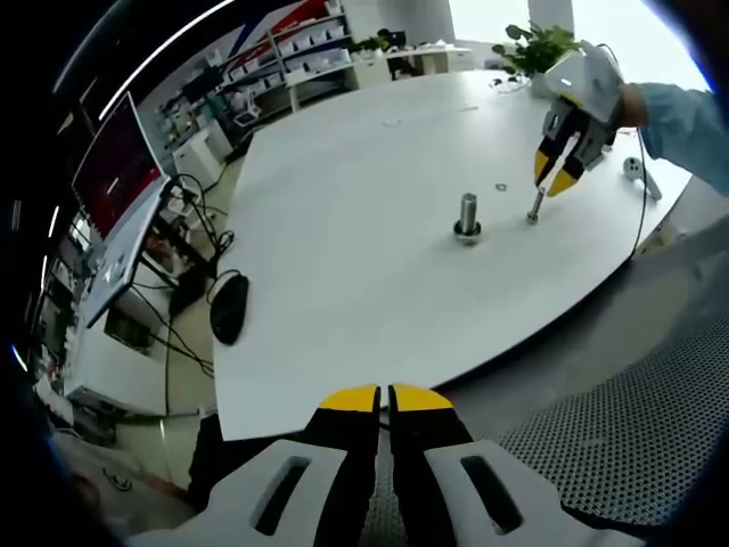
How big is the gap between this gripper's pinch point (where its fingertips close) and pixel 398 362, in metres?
0.13

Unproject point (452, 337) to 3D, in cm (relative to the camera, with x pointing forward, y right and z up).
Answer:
(24.4, 8.0, -6.3)

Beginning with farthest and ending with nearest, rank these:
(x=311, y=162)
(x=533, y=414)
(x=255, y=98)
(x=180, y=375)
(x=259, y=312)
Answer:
(x=255, y=98)
(x=180, y=375)
(x=311, y=162)
(x=259, y=312)
(x=533, y=414)

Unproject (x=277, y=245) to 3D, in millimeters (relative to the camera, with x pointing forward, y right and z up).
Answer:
(384, -172, 56)

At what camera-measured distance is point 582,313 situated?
0.726 ft

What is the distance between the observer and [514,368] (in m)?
0.22

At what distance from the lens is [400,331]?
0.858 ft

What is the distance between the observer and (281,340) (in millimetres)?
287

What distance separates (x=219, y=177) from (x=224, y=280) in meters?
3.30

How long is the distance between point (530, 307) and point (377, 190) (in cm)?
30.2

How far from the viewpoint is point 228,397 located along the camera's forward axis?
0.26 meters

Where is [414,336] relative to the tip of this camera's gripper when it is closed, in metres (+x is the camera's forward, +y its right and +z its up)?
(0.130, 0.042, -0.012)

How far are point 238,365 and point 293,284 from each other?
143 millimetres

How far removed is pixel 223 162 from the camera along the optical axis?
2.89 metres

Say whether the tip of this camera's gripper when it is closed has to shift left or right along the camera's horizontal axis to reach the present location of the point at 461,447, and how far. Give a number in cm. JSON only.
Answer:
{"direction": "right", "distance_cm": 2.8}

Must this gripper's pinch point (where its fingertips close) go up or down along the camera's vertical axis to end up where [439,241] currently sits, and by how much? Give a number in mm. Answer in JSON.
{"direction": "up", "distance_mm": 101}

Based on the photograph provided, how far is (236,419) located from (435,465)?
30.7 centimetres

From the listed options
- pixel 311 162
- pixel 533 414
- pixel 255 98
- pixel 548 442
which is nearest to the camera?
pixel 548 442

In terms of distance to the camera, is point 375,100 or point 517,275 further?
point 375,100

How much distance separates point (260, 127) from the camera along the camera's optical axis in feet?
10.66

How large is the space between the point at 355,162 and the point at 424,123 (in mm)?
231

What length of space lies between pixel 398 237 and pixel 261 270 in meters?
0.23

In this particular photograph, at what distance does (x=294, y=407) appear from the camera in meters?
0.24

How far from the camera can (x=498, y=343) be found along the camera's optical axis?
8.93 inches

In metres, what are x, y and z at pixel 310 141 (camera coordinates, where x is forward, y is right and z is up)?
(0.604, -0.198, 0.399)

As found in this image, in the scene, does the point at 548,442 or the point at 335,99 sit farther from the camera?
the point at 335,99

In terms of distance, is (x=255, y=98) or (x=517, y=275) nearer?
(x=517, y=275)
